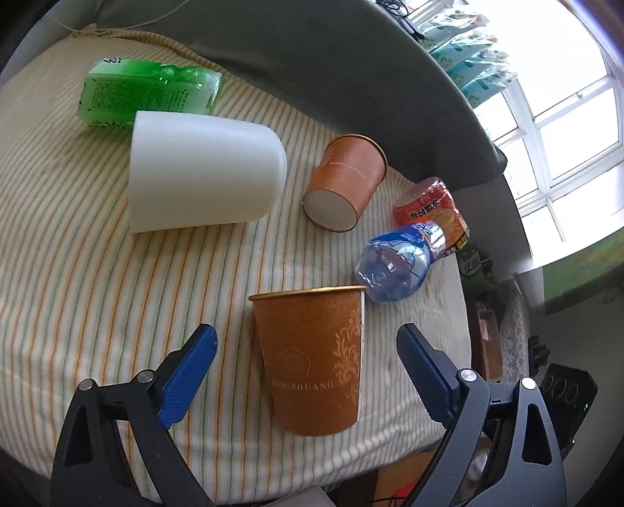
Input: How far does the camera sit from the grey backrest at (332, 70)? Use a full sentence.
Output: The distance between the lens and the grey backrest at (332, 70) is 272 mm.
Input: How far does the camera sit from the white cup at (203, 176)? Use a full sentence.
Output: The distance between the lens and the white cup at (203, 176) is 108 mm.
Input: How far does the camera sit from the spot at pixel (227, 433)? Use a full sentence.
Output: The distance between the lens and the spot at pixel (227, 433) is 117 mm.
Input: How far does the camera sit from the spot at pixel (429, 123)? Use a full sentence.
Output: The distance between the lens and the spot at pixel (429, 123) is 332 mm.
Input: How far does the camera sit from the orange paper cup at (316, 359)? Use a full sentence.
Output: The distance between the lens and the orange paper cup at (316, 359) is 112 mm.
Input: How far does the camera sit from the spot at pixel (410, 336)? Use a full sentence.
Output: The distance between the lens and the spot at pixel (410, 336) is 97 mm.
